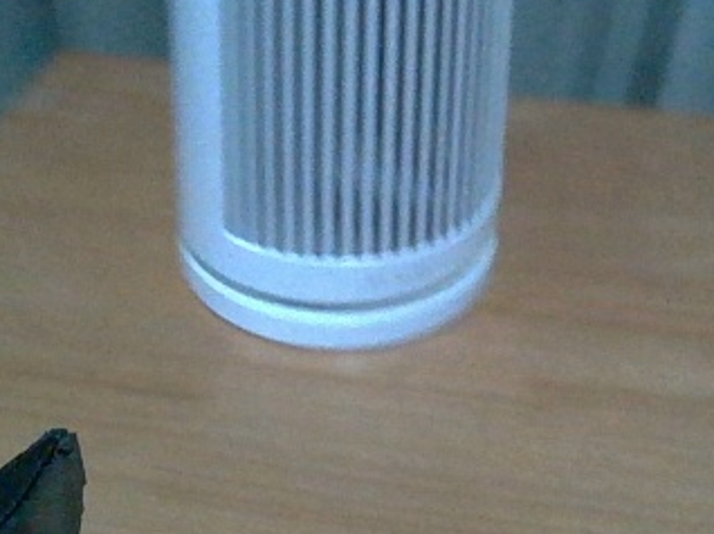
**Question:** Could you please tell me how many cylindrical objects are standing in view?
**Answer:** There is one cylindrical object standing in view.

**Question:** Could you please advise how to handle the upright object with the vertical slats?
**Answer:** Hold it gently around its smooth outer casing and keep it upright, without pressing on the slats.

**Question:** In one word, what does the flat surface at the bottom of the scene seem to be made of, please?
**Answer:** Wood

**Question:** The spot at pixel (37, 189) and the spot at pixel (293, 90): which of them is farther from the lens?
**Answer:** spot at pixel (37, 189)

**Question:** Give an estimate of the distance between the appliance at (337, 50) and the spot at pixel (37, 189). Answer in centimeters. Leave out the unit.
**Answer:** 18.7

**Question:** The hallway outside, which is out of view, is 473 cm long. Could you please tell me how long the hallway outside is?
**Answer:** 473 cm

